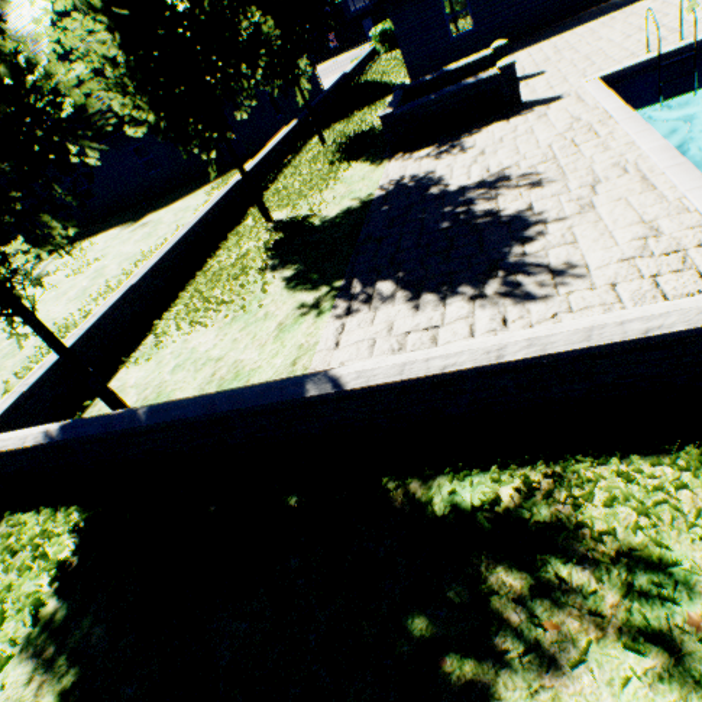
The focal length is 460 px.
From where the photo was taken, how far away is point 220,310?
29.7ft

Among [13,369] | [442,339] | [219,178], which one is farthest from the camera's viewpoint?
[219,178]

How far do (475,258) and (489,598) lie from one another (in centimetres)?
473

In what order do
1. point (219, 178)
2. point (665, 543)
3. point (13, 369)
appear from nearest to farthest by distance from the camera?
point (665, 543) < point (13, 369) < point (219, 178)

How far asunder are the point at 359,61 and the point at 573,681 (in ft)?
119

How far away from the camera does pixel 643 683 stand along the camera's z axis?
257cm

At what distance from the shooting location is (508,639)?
2988 mm

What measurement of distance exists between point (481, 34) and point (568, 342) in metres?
20.0

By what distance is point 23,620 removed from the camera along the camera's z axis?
4829mm

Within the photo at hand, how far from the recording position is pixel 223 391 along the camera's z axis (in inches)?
200

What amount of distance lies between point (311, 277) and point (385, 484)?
5109 millimetres

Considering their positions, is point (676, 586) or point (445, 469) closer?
point (676, 586)

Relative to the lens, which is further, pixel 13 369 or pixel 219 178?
pixel 219 178

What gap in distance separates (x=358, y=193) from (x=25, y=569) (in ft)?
31.3

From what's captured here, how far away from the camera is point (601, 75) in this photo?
10589 millimetres

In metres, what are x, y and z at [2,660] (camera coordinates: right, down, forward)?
(-3.28, 2.91, 4.49)

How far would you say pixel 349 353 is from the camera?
20.2 ft

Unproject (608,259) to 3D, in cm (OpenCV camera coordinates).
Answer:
(308, -110, 545)

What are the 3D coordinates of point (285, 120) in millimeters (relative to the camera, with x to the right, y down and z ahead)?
(-3363, -11976, 23803)

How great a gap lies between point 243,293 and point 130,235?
41.9ft

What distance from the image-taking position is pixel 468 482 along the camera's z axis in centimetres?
396

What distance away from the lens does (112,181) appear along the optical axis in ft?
85.8

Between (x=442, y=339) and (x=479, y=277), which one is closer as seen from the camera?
(x=442, y=339)
